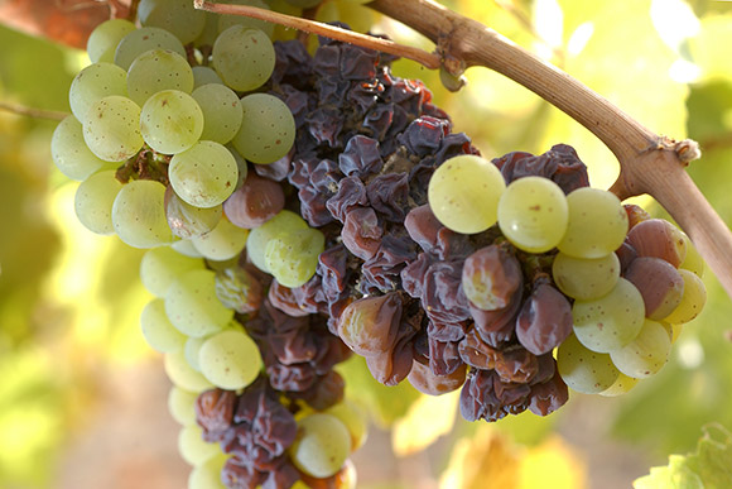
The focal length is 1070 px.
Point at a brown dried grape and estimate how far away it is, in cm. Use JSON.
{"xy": [491, 277], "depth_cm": 19.9}
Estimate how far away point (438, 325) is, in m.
0.216
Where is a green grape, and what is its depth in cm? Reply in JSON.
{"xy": [466, 193], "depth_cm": 20.1}
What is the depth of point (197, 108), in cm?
22.4
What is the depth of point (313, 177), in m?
0.235
